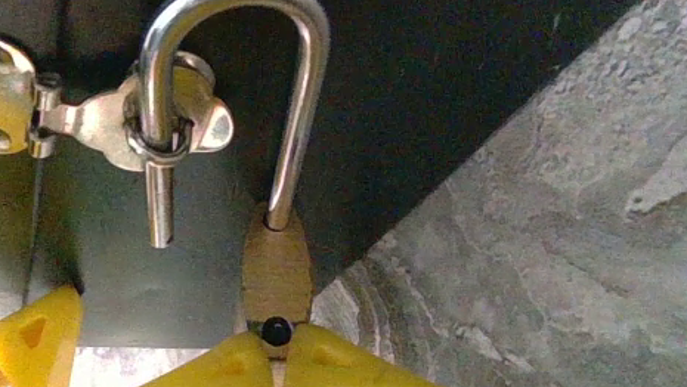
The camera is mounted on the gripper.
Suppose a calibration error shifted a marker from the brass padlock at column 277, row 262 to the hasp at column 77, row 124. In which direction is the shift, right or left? left
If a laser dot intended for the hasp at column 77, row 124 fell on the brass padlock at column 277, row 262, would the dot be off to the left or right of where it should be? right
